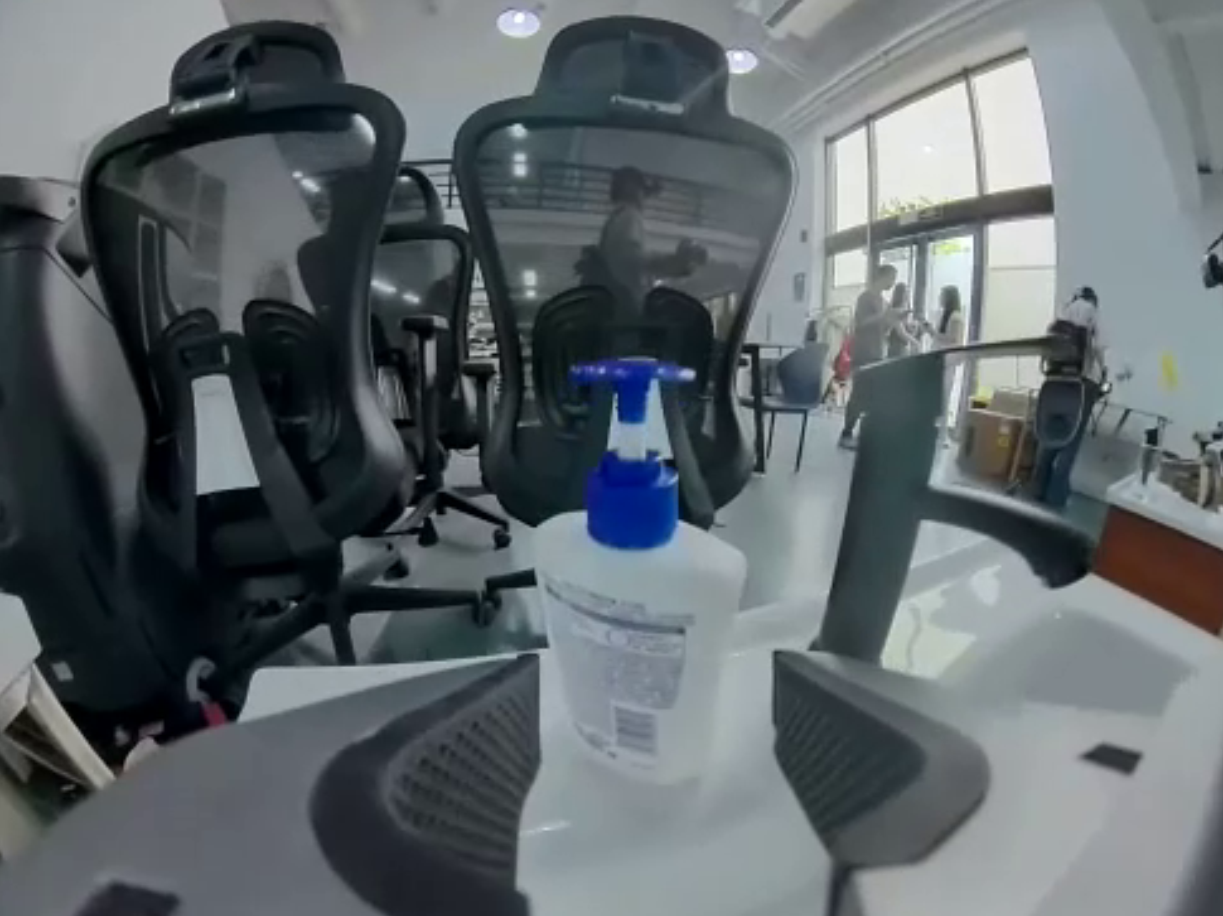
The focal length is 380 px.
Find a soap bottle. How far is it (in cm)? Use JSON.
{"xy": [639, 589], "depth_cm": 10.6}
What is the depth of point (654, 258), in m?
0.54
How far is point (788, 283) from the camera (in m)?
5.45
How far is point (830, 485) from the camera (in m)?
2.02
